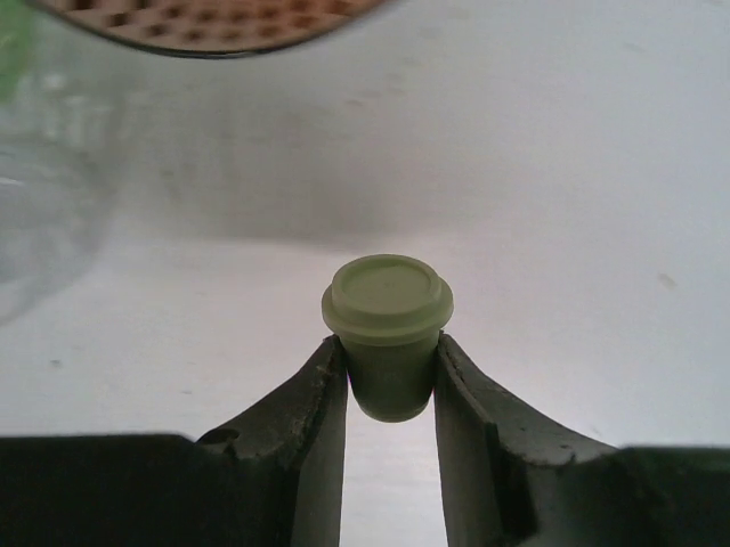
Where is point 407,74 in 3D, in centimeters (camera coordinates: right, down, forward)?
(1.6, -7.5, 16.7)

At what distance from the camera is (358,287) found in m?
0.122

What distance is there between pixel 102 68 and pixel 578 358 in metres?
0.224

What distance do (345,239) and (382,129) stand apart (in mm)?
45

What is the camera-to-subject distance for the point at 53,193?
17.3 cm

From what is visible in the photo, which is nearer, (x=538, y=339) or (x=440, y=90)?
(x=440, y=90)

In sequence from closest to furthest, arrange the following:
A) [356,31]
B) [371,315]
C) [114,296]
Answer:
[371,315] → [356,31] → [114,296]

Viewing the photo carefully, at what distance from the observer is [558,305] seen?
0.189 m

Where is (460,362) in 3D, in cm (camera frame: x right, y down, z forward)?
(2.4, 2.2, 11.4)

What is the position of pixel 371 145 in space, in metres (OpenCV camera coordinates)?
(0.002, -0.050, 0.172)

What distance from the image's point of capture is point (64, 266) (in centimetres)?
18.0

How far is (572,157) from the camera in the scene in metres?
0.175

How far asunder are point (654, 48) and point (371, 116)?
4.32 inches

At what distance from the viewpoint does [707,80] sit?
0.170 meters

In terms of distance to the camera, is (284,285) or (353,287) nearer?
(353,287)

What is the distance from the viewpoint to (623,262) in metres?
0.185

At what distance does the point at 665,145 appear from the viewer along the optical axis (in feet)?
0.573

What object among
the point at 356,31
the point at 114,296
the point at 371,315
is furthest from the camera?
the point at 114,296

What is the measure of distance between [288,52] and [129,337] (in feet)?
0.434

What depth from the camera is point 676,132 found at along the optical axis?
17.4 centimetres

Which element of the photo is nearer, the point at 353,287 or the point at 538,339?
the point at 353,287

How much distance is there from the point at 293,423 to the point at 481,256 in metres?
0.124

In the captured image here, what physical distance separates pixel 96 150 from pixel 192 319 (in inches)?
2.96
